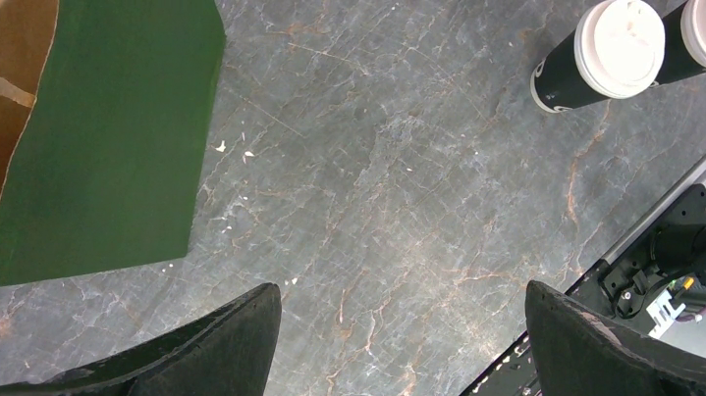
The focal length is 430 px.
Tell me the along-axis distance from the gripper's tips to the cup at column 600, row 68. That'd be 275 millimeters.
Where is the cup at column 600, row 68 left-right relative to the gripper fingers, and how far? Estimate: 177 millimeters to the right.
left/right distance from the fingertips to the green paper bag at column 100, row 68 About 122 millimeters to the left, I think.
Ignoring left-right and up-down, how far ahead of the fingers along the approach axis is the green paper bag at column 100, row 68? 82 millimeters or so.
